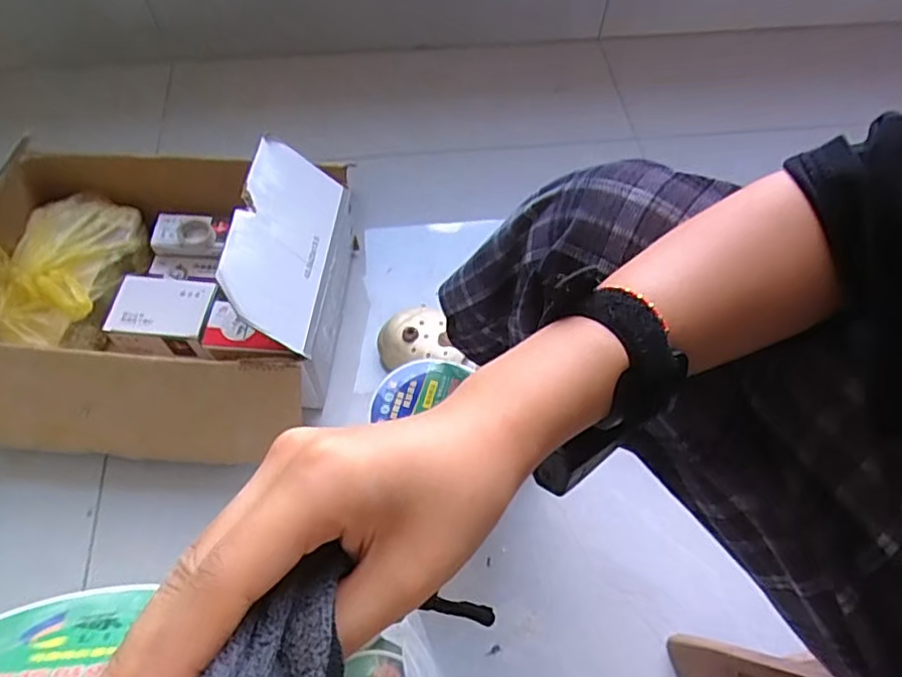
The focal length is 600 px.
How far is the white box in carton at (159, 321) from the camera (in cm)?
76.6
